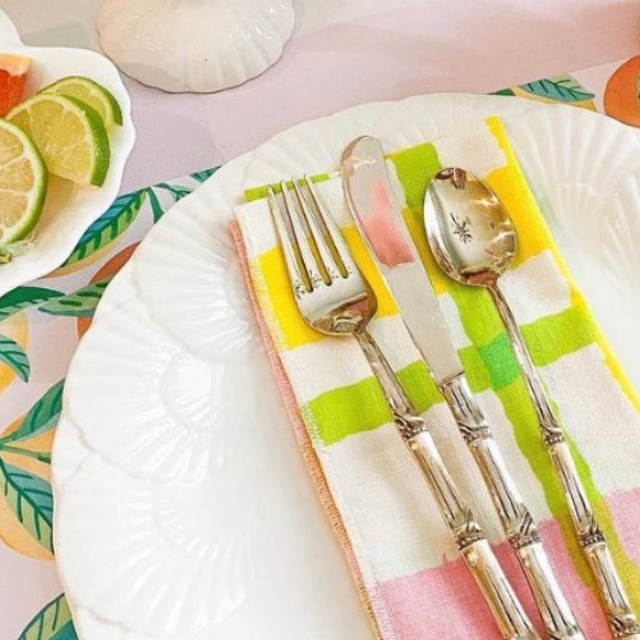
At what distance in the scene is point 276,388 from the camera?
2.06ft

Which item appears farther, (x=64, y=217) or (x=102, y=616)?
(x=64, y=217)

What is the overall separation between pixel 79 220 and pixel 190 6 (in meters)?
0.20

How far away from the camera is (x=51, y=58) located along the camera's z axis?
70cm

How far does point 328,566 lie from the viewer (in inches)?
22.8

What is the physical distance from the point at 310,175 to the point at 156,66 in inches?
6.3

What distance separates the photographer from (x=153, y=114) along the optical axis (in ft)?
2.55

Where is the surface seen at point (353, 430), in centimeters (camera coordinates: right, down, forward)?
(2, 5, 60)

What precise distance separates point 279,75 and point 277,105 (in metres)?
0.03

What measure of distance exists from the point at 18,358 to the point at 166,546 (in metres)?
0.17

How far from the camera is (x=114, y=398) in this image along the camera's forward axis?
23.7 inches

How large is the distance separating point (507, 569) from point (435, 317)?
127 millimetres

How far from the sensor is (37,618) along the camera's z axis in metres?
0.60

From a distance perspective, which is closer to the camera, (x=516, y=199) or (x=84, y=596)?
(x=84, y=596)

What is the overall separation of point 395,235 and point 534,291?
0.25ft

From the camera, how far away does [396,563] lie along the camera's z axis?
0.56 m

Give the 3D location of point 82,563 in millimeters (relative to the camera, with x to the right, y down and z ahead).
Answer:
(-101, 103, 554)

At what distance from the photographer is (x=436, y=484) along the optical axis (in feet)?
1.88

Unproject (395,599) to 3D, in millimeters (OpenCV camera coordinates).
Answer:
(33, 120, 554)

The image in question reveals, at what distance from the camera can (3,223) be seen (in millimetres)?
658

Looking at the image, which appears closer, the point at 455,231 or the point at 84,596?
the point at 84,596
